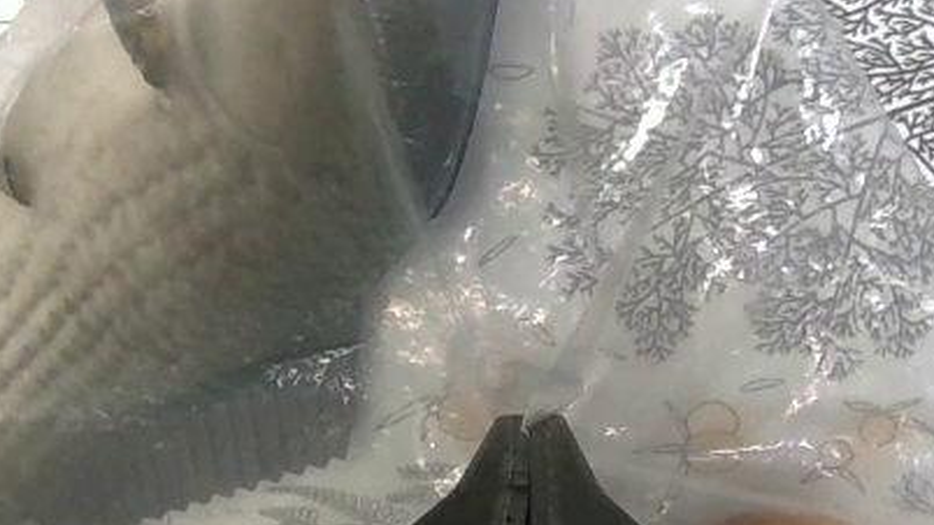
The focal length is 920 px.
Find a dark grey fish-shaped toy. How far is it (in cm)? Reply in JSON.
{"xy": [231, 149], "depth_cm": 13.0}
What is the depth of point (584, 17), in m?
0.15
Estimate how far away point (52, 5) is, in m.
0.16
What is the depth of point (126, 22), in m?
0.13
